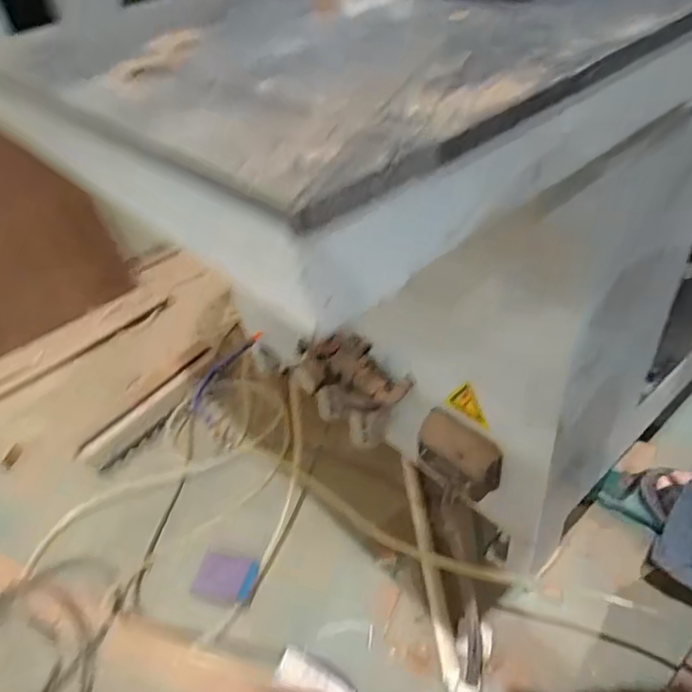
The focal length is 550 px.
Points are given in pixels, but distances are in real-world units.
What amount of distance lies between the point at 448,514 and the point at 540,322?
0.32 m

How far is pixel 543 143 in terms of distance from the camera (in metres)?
0.25

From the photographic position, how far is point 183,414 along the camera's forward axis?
111.2cm

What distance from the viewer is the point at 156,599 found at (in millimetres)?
893

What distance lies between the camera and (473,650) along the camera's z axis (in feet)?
2.33

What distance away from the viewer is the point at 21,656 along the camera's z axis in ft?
2.69

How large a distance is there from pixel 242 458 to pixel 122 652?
0.38 m

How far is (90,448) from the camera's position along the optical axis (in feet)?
3.61

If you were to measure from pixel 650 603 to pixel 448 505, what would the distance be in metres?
0.36

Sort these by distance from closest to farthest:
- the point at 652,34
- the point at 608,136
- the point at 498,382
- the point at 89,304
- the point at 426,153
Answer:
1. the point at 426,153
2. the point at 652,34
3. the point at 608,136
4. the point at 498,382
5. the point at 89,304

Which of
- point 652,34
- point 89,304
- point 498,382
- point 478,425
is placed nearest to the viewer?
point 652,34

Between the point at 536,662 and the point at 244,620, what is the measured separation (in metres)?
0.42

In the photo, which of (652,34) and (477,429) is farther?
(477,429)

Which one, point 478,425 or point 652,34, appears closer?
point 652,34

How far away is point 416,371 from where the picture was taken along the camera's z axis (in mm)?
749

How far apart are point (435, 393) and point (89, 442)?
729mm

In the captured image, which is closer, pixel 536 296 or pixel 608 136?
pixel 608 136

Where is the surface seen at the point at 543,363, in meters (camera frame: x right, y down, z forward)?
(0.195, 0.017, 0.542)

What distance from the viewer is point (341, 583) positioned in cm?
84.9

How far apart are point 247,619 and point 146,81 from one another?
0.76 meters

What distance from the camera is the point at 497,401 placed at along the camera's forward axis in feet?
2.09

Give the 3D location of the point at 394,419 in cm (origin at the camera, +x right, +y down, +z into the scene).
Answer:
(7.2, 11.0, 82.4)

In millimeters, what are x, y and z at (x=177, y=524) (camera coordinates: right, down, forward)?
(-296, 313, 965)
